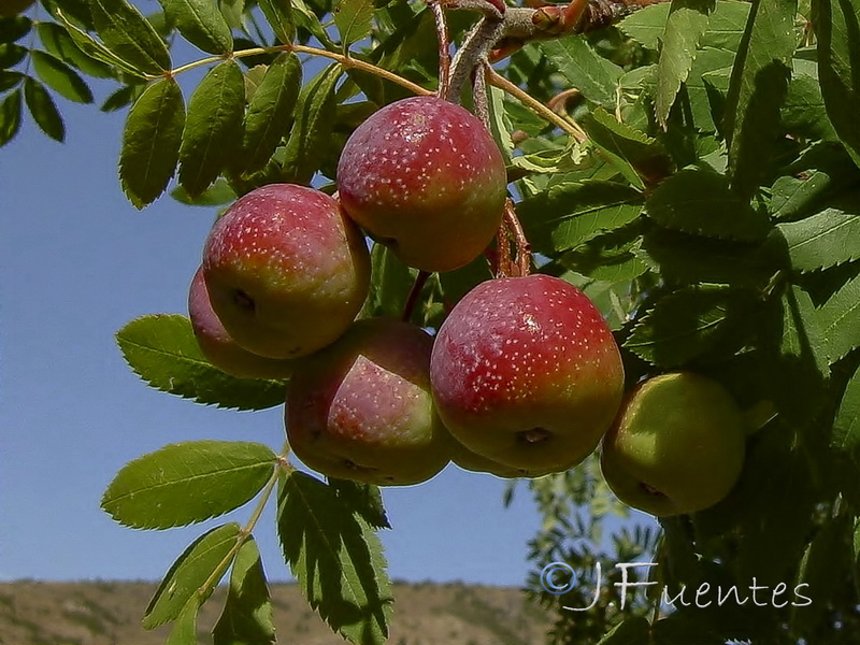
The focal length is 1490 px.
Is the ripe red fruit at pixel (527, 374) nearer to the camera than the green leaflet at pixel (187, 484), or the other way round? Answer in a sentence. Measured from the camera, the closer of the green leaflet at pixel (187, 484) and the ripe red fruit at pixel (527, 374) is the ripe red fruit.
Give me the width of the green leaflet at pixel (187, 484), please. Answer in a sentence. The width across the green leaflet at pixel (187, 484) works out to 1.4 centimeters.
In the real world, how wide is the ripe red fruit at pixel (527, 374)? Answer in a sentence. The physical width of the ripe red fruit at pixel (527, 374) comes out to 2.7 centimeters.
I need the length of the cluster of fruit at pixel (473, 363). Answer in a sentence. End to end, the cluster of fruit at pixel (473, 363) spans about 8.0 centimeters.
I'm wondering how far the ripe red fruit at pixel (527, 374) is from the cluster of fruit at pixel (473, 363). Answer in a sentence. A straight line from the cluster of fruit at pixel (473, 363) to the ripe red fruit at pixel (527, 374) would be 0.7 centimeters long.
